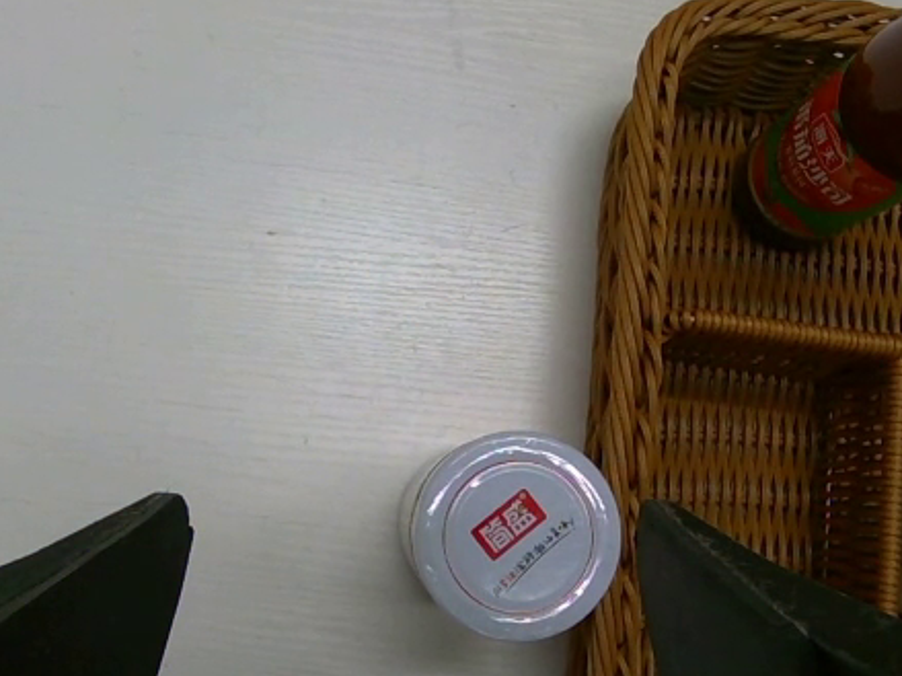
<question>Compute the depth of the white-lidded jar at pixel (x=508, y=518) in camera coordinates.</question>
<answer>Approximately 233 mm.</answer>
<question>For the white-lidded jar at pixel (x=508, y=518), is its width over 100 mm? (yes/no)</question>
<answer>no</answer>
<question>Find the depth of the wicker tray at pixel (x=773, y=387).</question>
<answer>338 mm from the camera.</answer>
